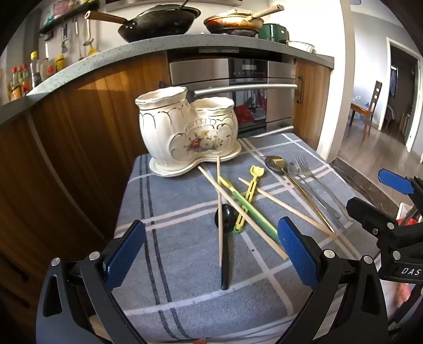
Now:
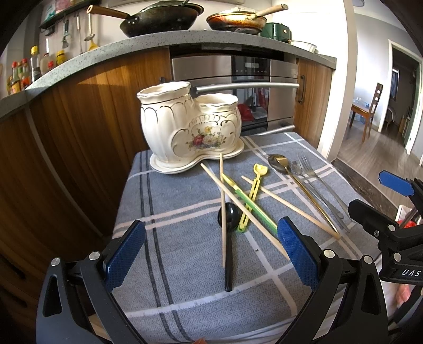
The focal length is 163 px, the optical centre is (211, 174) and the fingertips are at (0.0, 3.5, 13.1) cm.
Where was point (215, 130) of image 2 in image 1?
[212, 134]
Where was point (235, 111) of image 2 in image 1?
[231, 114]
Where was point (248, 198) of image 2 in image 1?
[244, 200]
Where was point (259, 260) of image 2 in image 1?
[255, 259]
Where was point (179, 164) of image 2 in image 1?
[177, 168]
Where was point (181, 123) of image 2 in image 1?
[178, 127]
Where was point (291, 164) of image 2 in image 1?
[288, 165]
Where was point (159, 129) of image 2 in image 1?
[157, 134]
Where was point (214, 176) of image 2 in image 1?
[212, 178]
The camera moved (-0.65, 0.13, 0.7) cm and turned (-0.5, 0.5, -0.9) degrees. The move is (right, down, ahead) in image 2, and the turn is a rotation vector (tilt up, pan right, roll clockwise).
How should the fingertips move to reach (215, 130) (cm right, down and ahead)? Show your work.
In image 1: (212, 134)
Lens distortion: small
With the camera's turn undone = (212, 134) rotated by (0.5, -0.5, 0.9) degrees = (211, 132)
Shift in x = 211 − 215 = -4 px, too small to triangulate
Depth ≈ 25.6 cm
Right of the camera = (x − centre x) × depth ÷ focal length = (215 − 211) × 25.6 ÷ 163 = 0.6 cm
Down from the camera = (y − centre y) × depth ÷ focal length = (130 − 174) × 25.6 ÷ 163 = -6.9 cm
From the fingertips = (right, down, depth) − fingertips = (0.6, -6.9, 25.6) − (0.0, 3.5, 13.1) = (0.6, -10.4, 12.5) cm
Between the fingers? no
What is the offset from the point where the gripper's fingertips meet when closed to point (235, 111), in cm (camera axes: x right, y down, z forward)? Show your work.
In image 1: (231, 114)
Lens distortion: small
With the camera's turn undone = (231, 114) rotated by (0.5, -0.5, 0.9) degrees = (231, 113)
Shift in x = 231 − 235 = -4 px, too small to triangulate
Depth ≈ 25.7 cm
Right of the camera ≈ 4.0 cm
Down from the camera ≈ -10.6 cm
From the fingertips = (right, down, depth) − fingertips = (4.0, -10.6, 25.7) − (0.0, 3.5, 13.1) = (4.0, -14.1, 12.6) cm
Between the fingers? no
